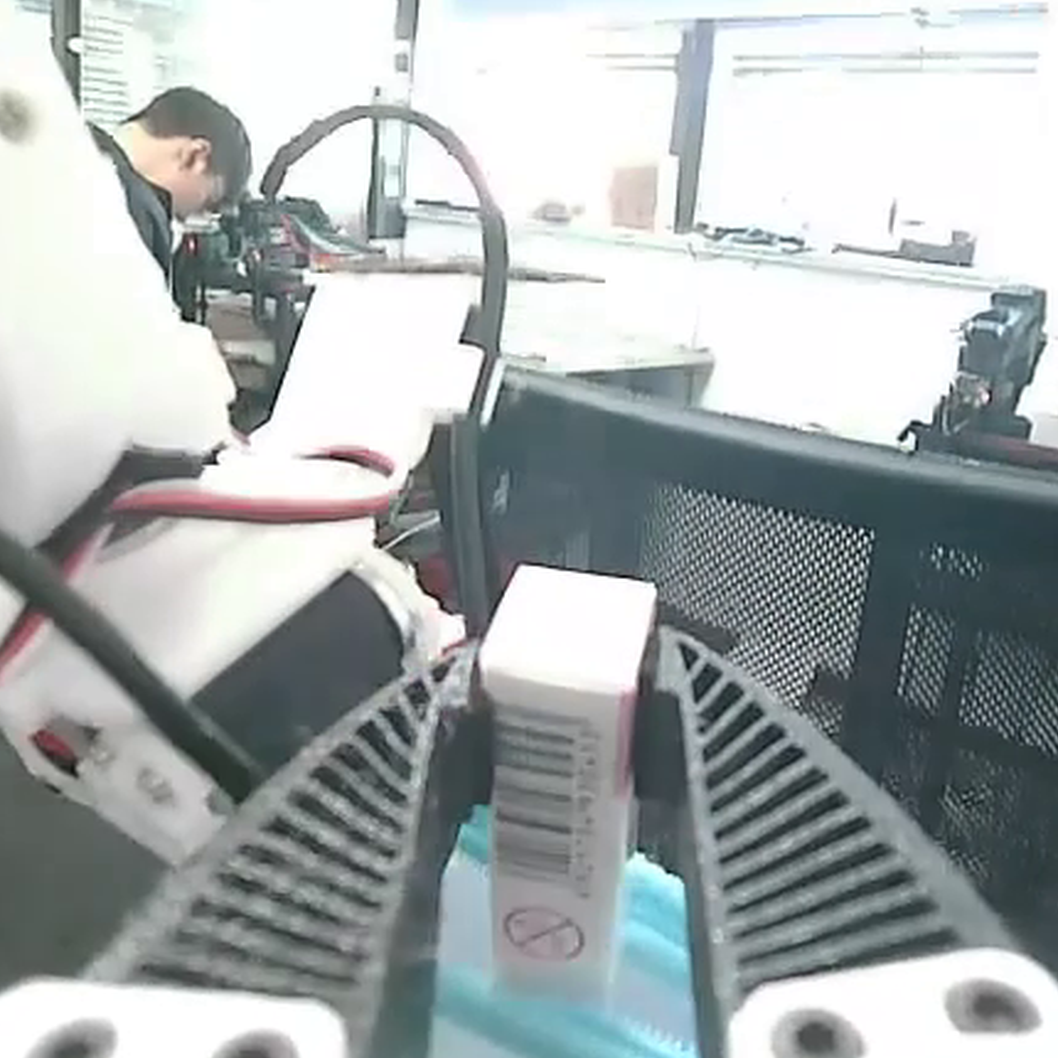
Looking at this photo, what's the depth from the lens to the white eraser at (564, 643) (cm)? 12.2 cm.
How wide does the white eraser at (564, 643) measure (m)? 0.016 m.
